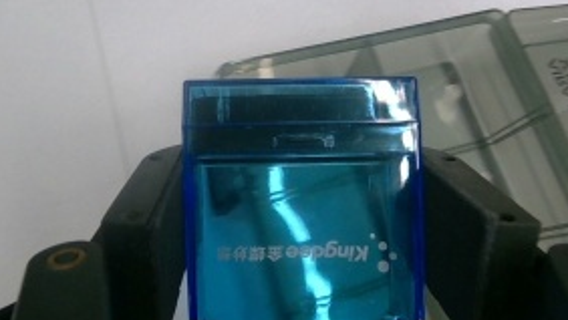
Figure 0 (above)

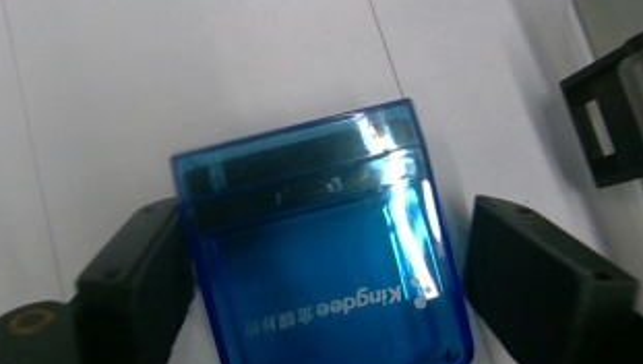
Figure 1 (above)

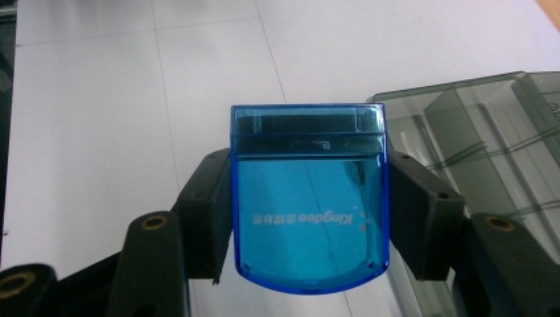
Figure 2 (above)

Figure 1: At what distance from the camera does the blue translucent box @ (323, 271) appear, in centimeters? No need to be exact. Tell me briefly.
It's roughly 8 centimeters from the lens.
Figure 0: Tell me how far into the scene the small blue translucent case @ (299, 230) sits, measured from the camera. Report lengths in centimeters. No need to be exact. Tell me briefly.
Roughly 8 centimeters.
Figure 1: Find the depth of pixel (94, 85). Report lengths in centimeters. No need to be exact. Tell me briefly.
Estimated at 11 centimeters.
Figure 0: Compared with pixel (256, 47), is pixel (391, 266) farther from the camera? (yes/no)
No
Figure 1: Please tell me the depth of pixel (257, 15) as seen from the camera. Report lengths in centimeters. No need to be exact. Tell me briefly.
12 centimeters or so.
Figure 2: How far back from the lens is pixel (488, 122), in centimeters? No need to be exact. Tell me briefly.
About 24 centimeters from the camera.
